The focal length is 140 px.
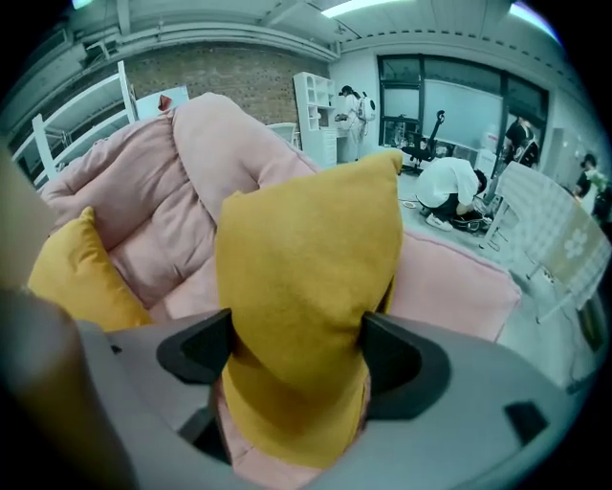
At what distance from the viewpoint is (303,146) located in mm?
2594

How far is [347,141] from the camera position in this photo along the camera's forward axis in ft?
8.178

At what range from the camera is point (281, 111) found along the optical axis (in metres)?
2.014

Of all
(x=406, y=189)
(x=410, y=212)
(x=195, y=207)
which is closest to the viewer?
(x=195, y=207)

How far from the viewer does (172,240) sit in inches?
8.29

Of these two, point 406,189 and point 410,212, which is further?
point 406,189

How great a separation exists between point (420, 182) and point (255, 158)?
150.4 cm

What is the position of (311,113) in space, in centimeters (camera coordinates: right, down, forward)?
(24.2, -245.4, 214.8)

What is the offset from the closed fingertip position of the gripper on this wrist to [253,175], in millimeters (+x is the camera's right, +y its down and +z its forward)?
(-65, -164, 109)

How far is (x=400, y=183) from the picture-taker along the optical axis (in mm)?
1761

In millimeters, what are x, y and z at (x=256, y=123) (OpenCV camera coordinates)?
(-74, -213, 206)

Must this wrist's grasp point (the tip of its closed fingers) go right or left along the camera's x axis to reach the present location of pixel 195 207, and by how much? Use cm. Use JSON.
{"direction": "left", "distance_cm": 19.3}

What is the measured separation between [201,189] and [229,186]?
0.066 m

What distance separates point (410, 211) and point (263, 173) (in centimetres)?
155.3

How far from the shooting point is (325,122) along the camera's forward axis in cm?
264.6

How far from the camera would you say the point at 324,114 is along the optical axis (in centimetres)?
251.8

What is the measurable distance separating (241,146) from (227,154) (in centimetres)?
2.7

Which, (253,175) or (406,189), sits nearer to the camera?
(253,175)

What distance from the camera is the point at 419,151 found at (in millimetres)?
1688

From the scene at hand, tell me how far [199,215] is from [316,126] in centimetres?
315.1

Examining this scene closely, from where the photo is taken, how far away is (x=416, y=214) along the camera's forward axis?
1.144 meters

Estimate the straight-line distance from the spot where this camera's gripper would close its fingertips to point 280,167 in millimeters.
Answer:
193

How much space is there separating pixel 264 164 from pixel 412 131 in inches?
145.10

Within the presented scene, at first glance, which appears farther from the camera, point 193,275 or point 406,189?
point 406,189

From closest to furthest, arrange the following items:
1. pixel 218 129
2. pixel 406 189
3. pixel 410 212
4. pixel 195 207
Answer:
pixel 218 129, pixel 195 207, pixel 410 212, pixel 406 189

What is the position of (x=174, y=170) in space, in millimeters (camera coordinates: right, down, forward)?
(-253, -150, 220)
